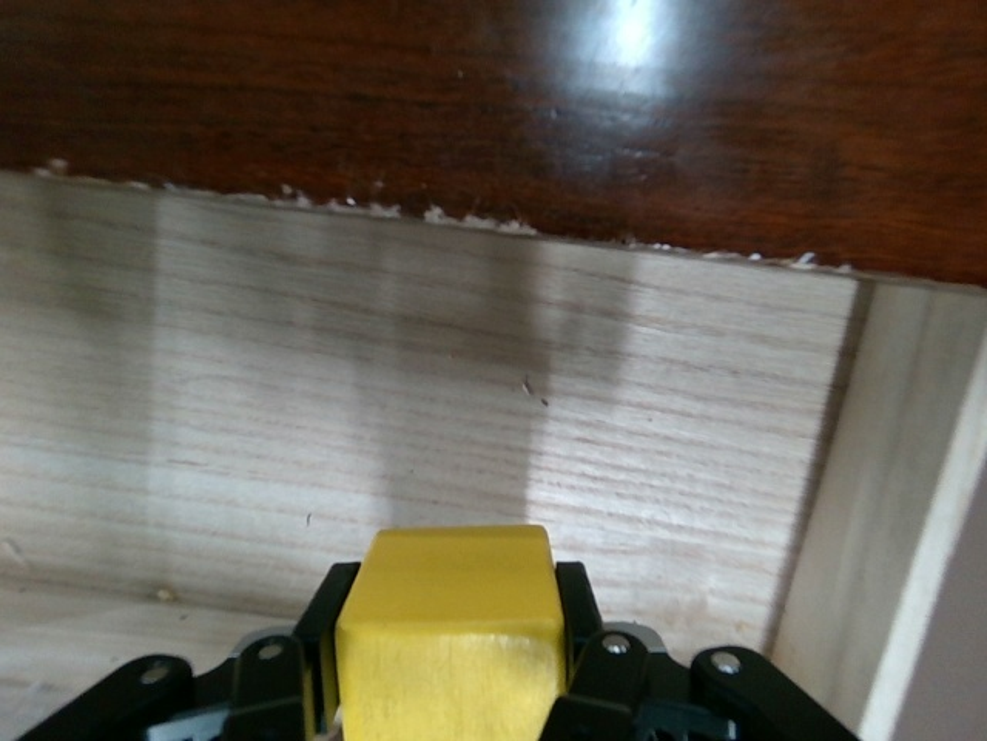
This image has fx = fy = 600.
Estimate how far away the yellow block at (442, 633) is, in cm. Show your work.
True size ≈ 4.8 cm
Endpoints: (336, 633), (563, 633)
Size in pixels = 563 - 336 = 227 px
Depth = focal length · true size / size in pixels = 600 · 4.8 / 227 = 12.7 cm
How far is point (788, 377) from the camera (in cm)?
20.7
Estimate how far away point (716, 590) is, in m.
0.222
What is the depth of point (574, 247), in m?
0.201
